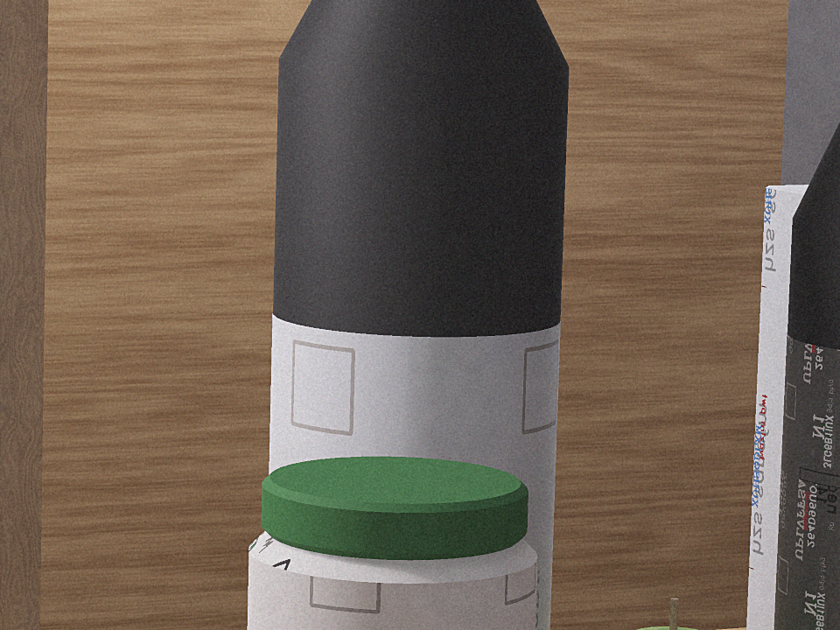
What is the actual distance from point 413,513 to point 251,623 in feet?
0.199

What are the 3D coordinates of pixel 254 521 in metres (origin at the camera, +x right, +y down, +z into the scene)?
(-0.125, 0.156, 2.532)

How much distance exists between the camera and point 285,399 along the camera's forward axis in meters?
1.007

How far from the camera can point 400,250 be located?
97.8 cm

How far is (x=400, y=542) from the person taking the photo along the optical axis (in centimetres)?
86.8

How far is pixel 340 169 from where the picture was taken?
98.1 cm

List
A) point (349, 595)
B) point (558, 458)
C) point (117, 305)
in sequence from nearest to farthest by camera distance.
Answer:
point (349, 595) → point (117, 305) → point (558, 458)

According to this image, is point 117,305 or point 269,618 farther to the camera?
point 117,305

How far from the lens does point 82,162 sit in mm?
2438

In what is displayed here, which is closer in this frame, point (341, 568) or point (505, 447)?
point (341, 568)

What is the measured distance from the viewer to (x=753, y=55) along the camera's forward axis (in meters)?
2.649

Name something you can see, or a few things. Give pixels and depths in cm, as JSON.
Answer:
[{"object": "jar", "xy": [392, 548], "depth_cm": 86.9}]

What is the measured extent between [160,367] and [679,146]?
457 mm

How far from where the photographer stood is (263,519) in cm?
89.6

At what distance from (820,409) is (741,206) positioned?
1.647 meters

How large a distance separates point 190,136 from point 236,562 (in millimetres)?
326

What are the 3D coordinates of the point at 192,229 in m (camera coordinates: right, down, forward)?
(-0.168, -0.063, 2.479)

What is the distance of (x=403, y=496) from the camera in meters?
0.879
